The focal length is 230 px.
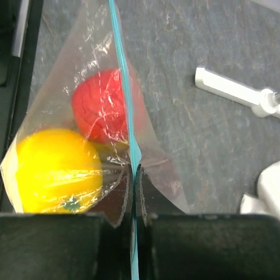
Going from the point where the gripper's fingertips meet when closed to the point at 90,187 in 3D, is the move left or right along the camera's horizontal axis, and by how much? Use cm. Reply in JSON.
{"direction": "left", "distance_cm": 3.4}

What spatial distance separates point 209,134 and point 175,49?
0.179 metres

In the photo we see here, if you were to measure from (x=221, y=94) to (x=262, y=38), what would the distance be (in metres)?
0.228

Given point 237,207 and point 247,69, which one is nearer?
point 237,207

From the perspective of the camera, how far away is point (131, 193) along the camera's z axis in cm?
9.9

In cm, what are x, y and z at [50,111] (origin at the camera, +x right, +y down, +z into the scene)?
(-13.2, -4.2, 33.3)

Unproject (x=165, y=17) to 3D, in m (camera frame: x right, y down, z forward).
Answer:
(0.050, -0.243, 0.450)

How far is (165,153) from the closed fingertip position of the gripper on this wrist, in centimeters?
25.3

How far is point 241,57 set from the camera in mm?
513

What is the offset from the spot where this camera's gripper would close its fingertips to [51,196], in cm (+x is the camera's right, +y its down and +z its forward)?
(-6.0, 2.0, 1.3)

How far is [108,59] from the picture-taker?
379 millimetres

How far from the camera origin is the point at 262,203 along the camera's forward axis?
16.70 inches

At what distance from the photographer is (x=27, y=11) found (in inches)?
13.75

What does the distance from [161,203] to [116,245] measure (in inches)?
1.58

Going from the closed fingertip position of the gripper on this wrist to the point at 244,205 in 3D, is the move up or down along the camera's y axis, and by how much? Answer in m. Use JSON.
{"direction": "down", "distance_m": 0.103}

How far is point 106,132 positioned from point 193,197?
0.264 metres

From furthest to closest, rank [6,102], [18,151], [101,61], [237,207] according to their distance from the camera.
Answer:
[237,207]
[101,61]
[6,102]
[18,151]

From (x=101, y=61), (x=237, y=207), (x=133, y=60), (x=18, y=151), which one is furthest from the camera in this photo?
(x=237, y=207)

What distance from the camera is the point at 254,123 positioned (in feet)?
1.618

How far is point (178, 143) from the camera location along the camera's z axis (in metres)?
0.411

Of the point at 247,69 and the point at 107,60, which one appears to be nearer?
the point at 107,60

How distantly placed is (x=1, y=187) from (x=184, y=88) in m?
0.343

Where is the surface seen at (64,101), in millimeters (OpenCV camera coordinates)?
(-114, -59, 343)

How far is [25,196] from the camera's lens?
0.529ft

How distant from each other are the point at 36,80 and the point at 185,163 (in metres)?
0.279

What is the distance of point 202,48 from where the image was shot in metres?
0.472

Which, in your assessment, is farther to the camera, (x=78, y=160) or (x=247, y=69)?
(x=247, y=69)
